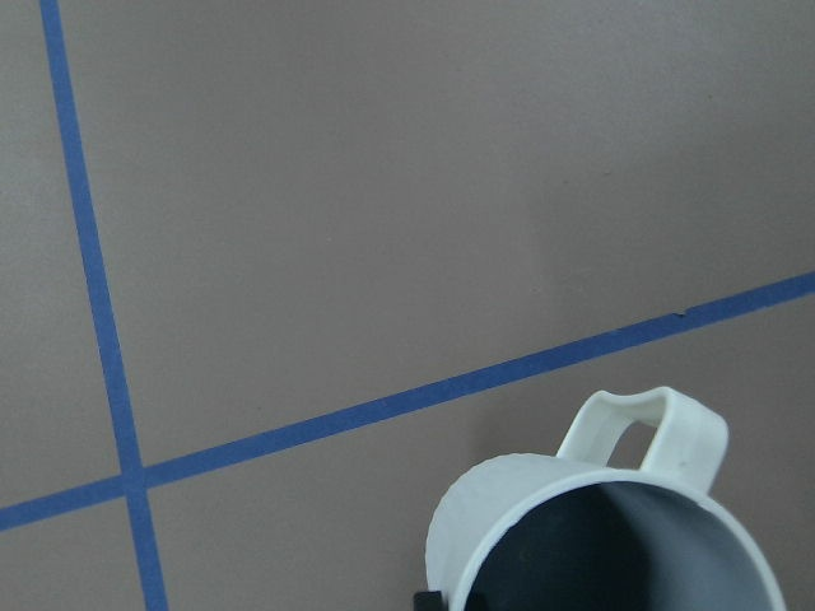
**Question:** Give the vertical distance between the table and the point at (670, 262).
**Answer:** Its height is 0.0 cm.

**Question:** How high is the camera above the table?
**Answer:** It's 28.2 cm up.

